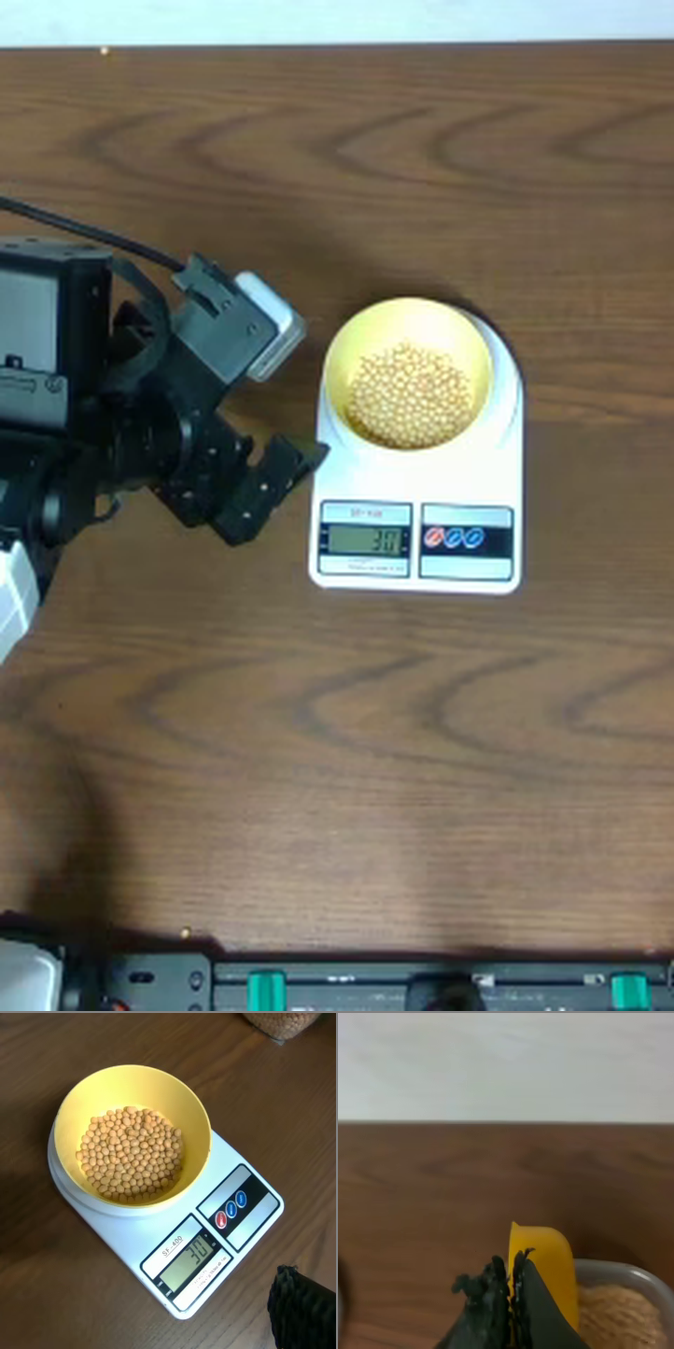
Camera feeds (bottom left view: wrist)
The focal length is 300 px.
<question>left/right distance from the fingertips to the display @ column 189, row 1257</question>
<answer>Right by 2.0 inches</answer>
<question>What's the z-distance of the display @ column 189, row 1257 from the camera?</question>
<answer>Roughly 10.5 inches</answer>
